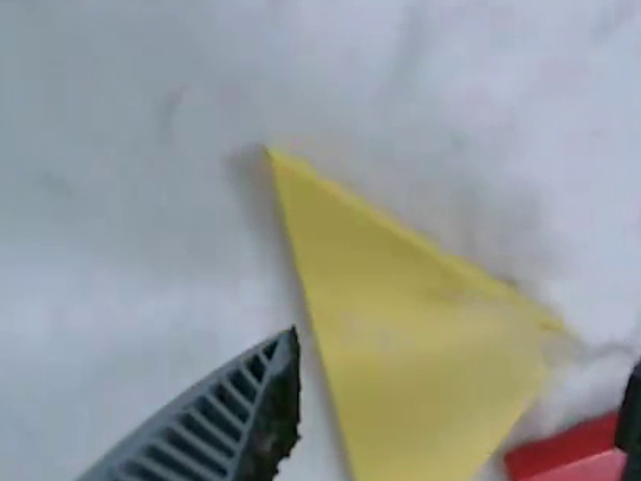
Seen from the camera, the spot at <288, 411> lies at a depth of 11.6 cm.
The direct distance between the spot at <562, 119> and the spot at <582, 184> works out to 1.3 cm.
Relative to the camera, the spot at <553, 229> sits at a depth of 13.6 cm.
The camera is separated from the spot at <490, 397> by 14.3 cm.
The straight-line distance between the spot at <288, 411> and the spot at <553, 229> is 6.2 cm.
